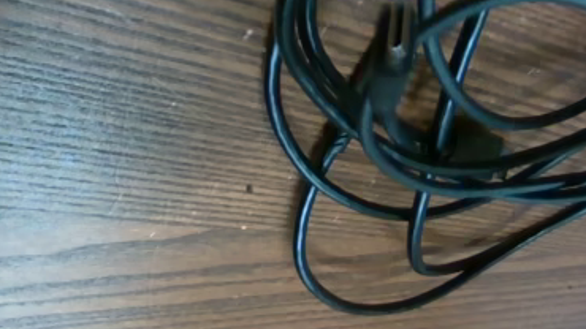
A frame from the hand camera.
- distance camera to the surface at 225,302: 21cm
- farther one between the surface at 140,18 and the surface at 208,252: The surface at 208,252
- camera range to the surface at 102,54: 12cm
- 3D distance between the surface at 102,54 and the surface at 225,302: 12cm
